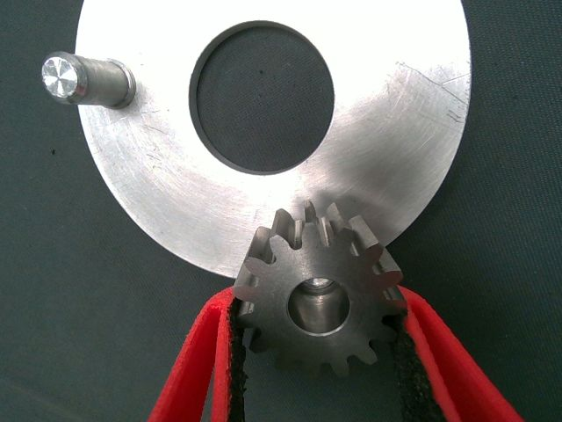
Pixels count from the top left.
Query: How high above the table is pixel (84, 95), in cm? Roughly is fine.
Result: 3
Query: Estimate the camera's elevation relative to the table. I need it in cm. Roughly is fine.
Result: 13
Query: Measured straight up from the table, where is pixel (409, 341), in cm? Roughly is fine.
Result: 6
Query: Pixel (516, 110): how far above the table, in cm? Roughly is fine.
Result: 0
